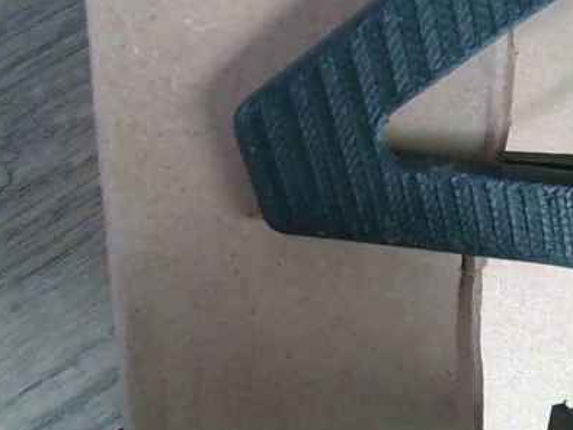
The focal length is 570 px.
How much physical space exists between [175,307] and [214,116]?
2.3 centimetres

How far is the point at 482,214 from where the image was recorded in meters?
0.06

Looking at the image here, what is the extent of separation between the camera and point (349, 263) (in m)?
0.07

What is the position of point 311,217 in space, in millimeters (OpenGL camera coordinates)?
(3, 0, -63)

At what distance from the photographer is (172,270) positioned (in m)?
0.07

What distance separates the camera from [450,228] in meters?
0.06

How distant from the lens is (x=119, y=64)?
0.07m

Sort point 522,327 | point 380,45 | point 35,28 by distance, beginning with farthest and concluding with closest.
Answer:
1. point 522,327
2. point 35,28
3. point 380,45

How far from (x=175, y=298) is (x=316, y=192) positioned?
0.02m

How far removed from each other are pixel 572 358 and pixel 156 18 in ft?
0.58

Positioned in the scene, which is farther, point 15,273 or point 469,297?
point 15,273

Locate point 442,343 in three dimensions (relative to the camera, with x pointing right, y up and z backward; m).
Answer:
(0.021, -0.017, -0.073)

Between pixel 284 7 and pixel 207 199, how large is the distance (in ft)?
0.07

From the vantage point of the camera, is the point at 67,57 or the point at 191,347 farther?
the point at 67,57

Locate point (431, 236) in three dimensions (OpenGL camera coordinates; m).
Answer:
(0.016, -0.002, -0.061)

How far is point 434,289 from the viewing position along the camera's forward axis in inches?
2.80

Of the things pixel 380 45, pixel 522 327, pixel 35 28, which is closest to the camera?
pixel 380 45

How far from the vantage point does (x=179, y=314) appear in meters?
0.07

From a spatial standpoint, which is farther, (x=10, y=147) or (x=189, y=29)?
(x=10, y=147)

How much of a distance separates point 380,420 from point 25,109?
121 millimetres

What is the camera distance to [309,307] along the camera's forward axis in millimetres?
71

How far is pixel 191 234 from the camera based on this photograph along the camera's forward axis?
0.07m

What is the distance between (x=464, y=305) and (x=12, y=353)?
127 mm
